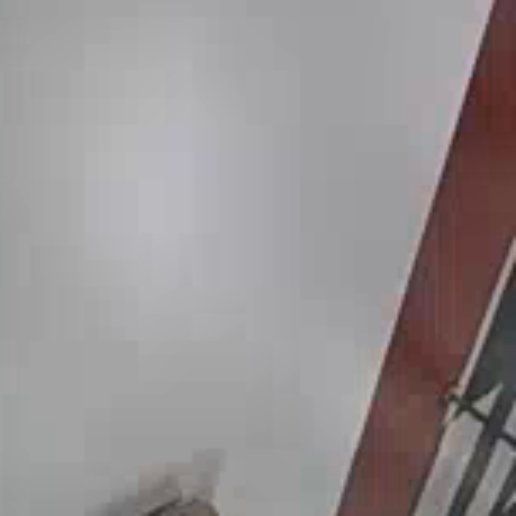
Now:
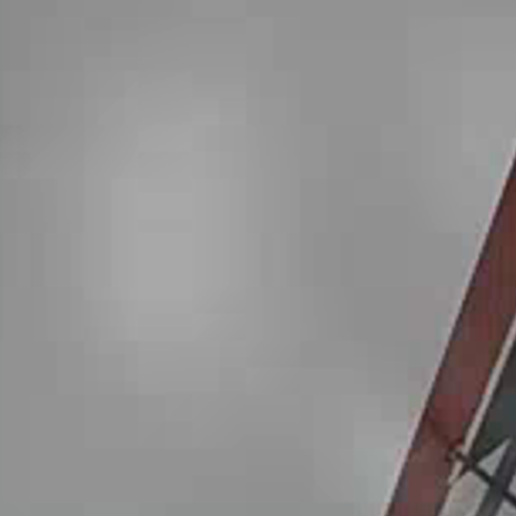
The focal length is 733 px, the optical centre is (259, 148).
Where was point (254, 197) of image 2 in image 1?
[211, 65]
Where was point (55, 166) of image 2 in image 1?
[6, 13]
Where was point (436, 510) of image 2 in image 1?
[433, 451]
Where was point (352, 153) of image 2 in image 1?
[309, 28]
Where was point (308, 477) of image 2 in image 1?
[286, 367]
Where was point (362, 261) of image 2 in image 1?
[327, 144]
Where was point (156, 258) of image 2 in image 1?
[115, 120]
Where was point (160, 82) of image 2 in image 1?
out of view
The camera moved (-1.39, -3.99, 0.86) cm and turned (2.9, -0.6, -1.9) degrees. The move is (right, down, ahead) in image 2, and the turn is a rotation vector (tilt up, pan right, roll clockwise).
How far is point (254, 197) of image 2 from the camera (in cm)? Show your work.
Match in image 1: (211, 65)
Lens distortion: small
Without the rotation = (211, 65) rotated by (-2.9, 0.6, 1.9) degrees = (221, 101)
Disparity in y = 101 - 197 = -96 px
Pixels from centre = 101 - 148 = -47 px
Depth = (focal length · move down - pixels from centre · move ahead) / disparity = (733 · (-3.99) - (-47) · 0.86) / (-96) = (-2924.67 - (-40.42)) / (-96) = -2884.25 / (-96) = 30.0 cm
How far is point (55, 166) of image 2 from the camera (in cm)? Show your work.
Match in image 1: (6, 13)
Lens distortion: small
Without the rotation = (6, 13) rotated by (-2.9, 0.6, 1.9) degrees = (21, 43)
Disparity in y = 43 - 166 = -123 px
Pixels from centre = 43 - 148 = -105 px
Depth = (focal length · move down - pixels from centre · move ahead) / disparity = (733 · (-3.99) - (-105) · 0.86) / (-123) = (-2924.67 - (-90.3)) / (-123) = -2834.37 / (-123) = 23.0 cm
